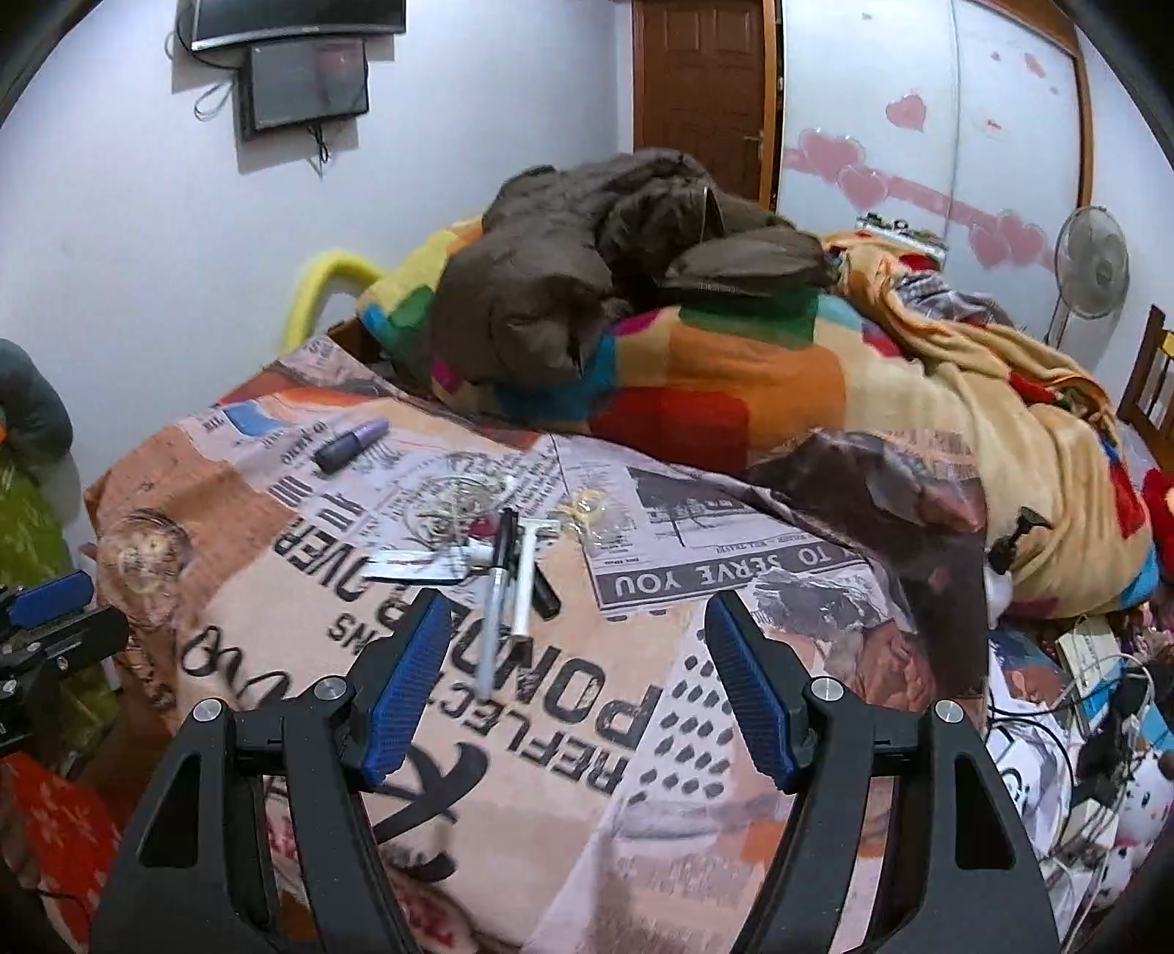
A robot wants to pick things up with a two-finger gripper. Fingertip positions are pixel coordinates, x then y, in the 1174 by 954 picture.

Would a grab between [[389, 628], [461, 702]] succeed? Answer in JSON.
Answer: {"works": false, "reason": "misses"}

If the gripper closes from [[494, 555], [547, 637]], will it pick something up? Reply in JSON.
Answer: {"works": false, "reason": "finger_hits_object"}

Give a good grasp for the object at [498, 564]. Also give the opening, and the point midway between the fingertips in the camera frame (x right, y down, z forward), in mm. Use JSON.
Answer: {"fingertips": [[473, 597], [564, 602]], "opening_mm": 59, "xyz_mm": [-35, 72, 280]}

